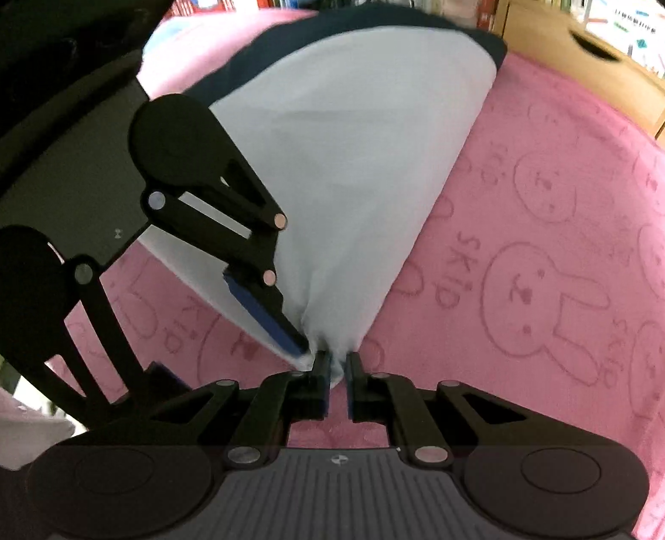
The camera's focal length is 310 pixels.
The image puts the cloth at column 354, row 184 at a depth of 19 centimeters.
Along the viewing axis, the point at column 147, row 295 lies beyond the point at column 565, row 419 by 7 centimeters.
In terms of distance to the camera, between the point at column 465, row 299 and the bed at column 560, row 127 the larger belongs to the bed at column 560, row 127.
